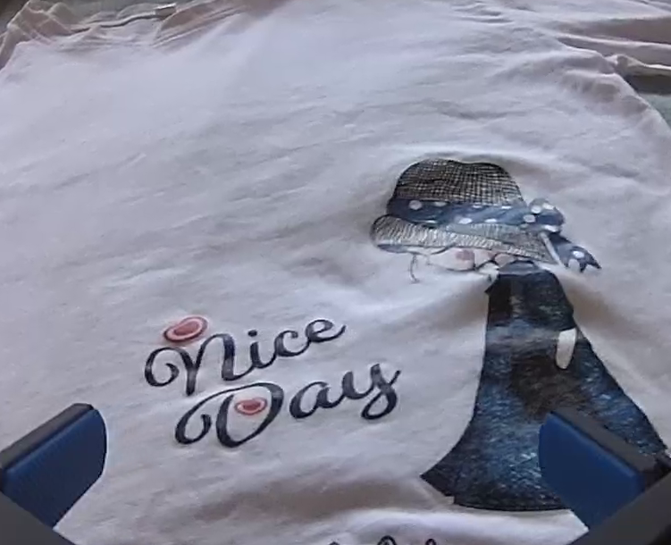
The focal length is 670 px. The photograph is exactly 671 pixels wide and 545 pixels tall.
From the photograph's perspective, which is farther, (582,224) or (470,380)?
(582,224)

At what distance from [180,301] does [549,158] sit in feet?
0.525

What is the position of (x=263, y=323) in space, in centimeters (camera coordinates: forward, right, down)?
(21.5, -2.3, 1.7)

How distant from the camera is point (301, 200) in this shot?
0.258 meters

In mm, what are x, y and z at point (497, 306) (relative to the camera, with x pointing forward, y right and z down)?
(212, 52, 11)

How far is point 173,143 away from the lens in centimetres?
28.8

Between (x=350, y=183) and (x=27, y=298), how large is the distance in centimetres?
13.2

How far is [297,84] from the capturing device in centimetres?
31.8

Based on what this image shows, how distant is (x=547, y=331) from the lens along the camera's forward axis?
20.4 cm

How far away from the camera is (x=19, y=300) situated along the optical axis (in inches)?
8.84

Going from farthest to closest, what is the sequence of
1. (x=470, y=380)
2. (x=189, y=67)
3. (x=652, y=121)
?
(x=189, y=67) > (x=652, y=121) > (x=470, y=380)

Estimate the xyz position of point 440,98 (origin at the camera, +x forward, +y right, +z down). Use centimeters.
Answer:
(30.4, 5.0, -8.2)

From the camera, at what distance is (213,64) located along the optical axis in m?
0.341

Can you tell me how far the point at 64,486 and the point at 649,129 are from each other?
0.899 feet

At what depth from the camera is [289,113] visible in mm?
301

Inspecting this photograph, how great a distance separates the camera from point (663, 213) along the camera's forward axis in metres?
0.240

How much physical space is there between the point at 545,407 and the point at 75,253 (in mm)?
176

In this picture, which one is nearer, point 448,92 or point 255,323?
point 255,323

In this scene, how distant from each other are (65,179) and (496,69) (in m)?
0.216

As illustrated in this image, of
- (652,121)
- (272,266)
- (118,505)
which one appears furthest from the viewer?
(652,121)

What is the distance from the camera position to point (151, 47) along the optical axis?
1.210 ft

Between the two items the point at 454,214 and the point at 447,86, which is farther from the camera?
the point at 447,86
